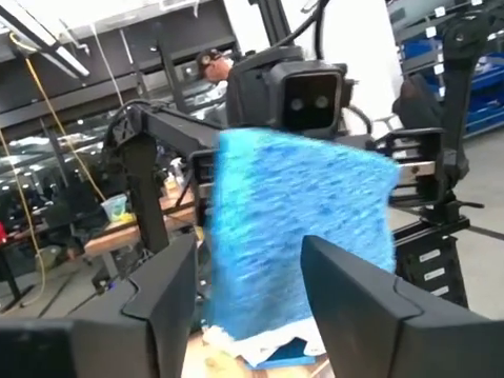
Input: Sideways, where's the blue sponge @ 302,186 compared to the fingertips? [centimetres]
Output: Maybe 1.6 centimetres to the right.
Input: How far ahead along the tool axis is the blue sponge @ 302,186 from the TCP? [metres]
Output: 0.010 metres or so.
